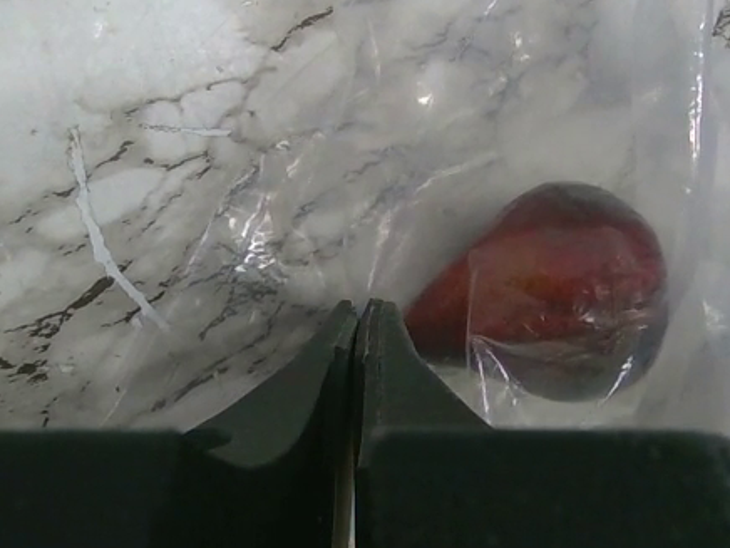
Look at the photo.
Q: In this picture, how far from the camera is pixel 59,382? Reply in plain English.
A: Around 12.7 cm.
Q: Which one's nearer, pixel 7,334 or pixel 392,44? Reply in plain English.
A: The closer one is pixel 7,334.
Q: Quick one: depth of pixel 504,155? Reply in plain English.
A: Depth: 17.6 cm.
Q: What's the camera's distance to pixel 339,217? Reply in plain English.
A: About 15.3 cm from the camera.
Q: Is pixel 720,292 nearer to the camera than pixel 357,121, or the other way round? Reply in plain English.
A: Pixel 357,121 is closer to the camera.
Q: Could you tell me how far apart pixel 7,334 and pixel 357,121 really are? Reply in plain English.
A: I'd say 8.4 cm.
